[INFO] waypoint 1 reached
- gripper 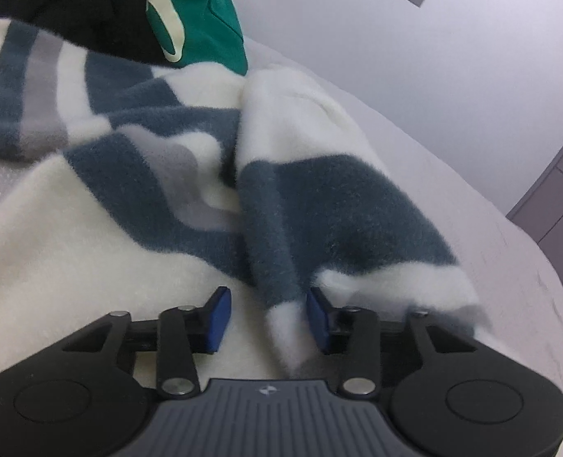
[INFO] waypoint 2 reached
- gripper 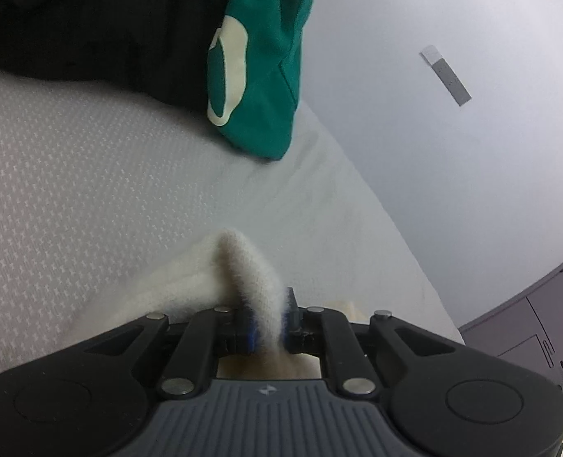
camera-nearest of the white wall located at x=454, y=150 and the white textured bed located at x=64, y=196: the white textured bed
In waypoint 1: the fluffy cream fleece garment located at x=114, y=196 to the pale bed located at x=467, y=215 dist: 58.2 cm
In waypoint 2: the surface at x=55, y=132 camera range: 13.7 cm
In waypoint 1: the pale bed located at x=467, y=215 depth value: 51.8 cm
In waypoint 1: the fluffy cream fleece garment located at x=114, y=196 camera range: 14.4 cm
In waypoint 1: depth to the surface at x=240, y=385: 6.2 cm
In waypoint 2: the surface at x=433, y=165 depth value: 146.6 cm
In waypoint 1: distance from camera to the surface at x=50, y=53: 19.8 cm
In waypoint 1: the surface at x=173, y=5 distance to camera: 28.4 cm
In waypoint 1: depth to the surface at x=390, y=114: 154.1 cm
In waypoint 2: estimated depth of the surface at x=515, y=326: 146.9 cm
